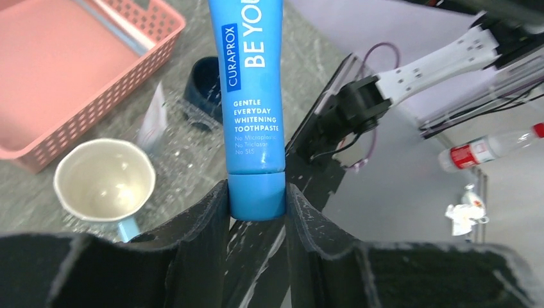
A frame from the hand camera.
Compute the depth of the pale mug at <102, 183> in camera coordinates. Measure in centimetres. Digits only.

31.1

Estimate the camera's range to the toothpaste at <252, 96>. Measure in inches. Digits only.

4.9

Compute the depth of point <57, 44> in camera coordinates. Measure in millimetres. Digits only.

396

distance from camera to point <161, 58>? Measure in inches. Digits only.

17.0

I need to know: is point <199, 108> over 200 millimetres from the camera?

Yes

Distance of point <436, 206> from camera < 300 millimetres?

No

